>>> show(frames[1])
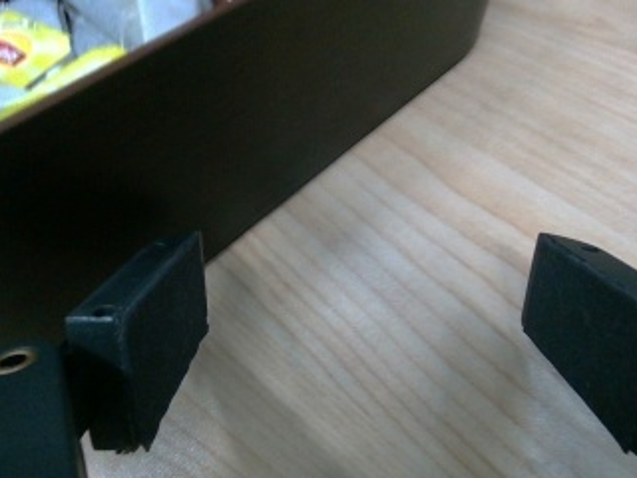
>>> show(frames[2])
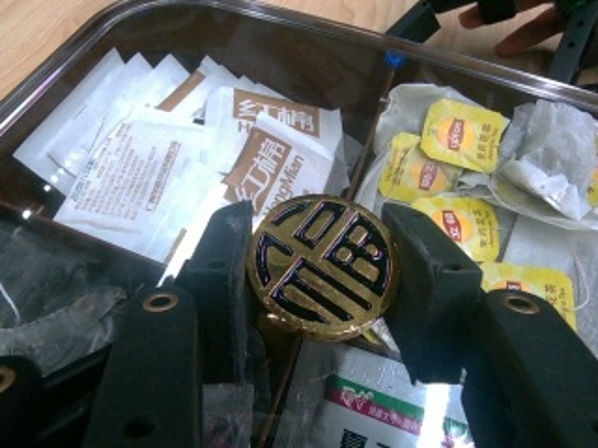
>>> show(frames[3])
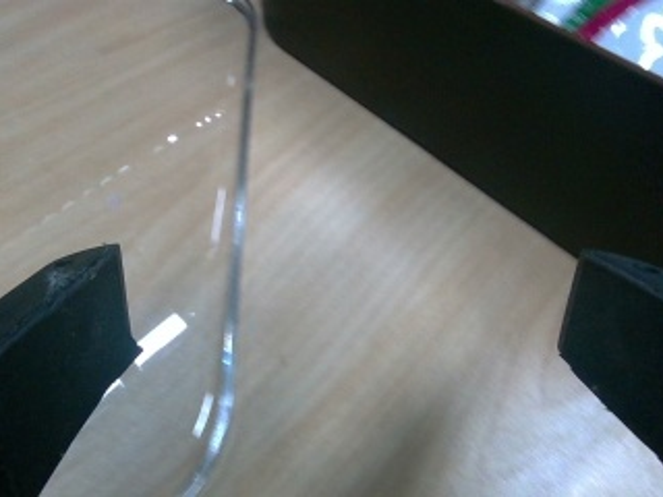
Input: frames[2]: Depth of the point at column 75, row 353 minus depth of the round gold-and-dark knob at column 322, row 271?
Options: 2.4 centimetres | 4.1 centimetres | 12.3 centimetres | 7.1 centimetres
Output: 2.4 centimetres
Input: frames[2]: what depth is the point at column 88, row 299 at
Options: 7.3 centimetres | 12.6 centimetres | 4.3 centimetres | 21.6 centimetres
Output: 12.6 centimetres
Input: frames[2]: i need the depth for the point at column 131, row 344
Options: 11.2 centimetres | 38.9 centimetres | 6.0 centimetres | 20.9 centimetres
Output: 6.0 centimetres
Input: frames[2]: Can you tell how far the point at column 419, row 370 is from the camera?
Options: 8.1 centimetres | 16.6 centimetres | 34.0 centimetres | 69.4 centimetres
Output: 8.1 centimetres
